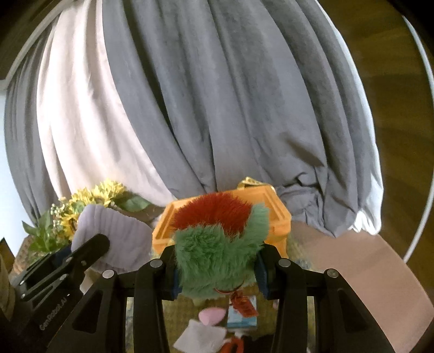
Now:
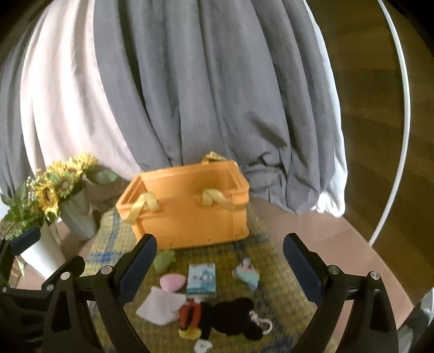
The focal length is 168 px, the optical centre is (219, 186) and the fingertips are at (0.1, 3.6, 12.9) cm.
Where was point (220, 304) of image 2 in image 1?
[261, 337]
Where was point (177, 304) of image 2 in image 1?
[217, 338]
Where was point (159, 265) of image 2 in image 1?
[197, 299]
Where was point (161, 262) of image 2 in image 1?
[199, 296]
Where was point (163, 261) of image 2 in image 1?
[201, 294]
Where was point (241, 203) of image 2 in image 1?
[283, 234]
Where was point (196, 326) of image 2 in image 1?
out of view
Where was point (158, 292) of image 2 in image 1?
[197, 325]
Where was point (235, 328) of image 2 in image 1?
out of view
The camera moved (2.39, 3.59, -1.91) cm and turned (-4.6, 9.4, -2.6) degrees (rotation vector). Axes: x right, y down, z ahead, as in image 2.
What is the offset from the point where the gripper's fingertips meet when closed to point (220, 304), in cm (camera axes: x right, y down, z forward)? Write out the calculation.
In image 1: (261, 337)
Lens distortion: too large to triangulate
Estimated depth: about 20.6 cm
Right of the camera: about 0.1 cm
Down from the camera: about 17.7 cm
From the fingertips = (right, down, depth) - fingertips = (0.1, 17.7, 20.6) - (0.1, 3.6, 12.9) = (0.0, 14.1, 7.7) cm
Would closing now pinch that exact spot? no
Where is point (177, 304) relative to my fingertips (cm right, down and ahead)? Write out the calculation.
In image 1: (217, 338)
Lens distortion: too large to triangulate
Estimated depth: about 23.8 cm
Right of the camera: about -7.5 cm
Down from the camera: about 21.1 cm
From the fingertips = (right, down, depth) - fingertips = (-7.5, 21.1, 23.8) - (0.1, 3.6, 12.9) = (-7.6, 17.5, 10.9) cm
Would closing now pinch that exact spot? no
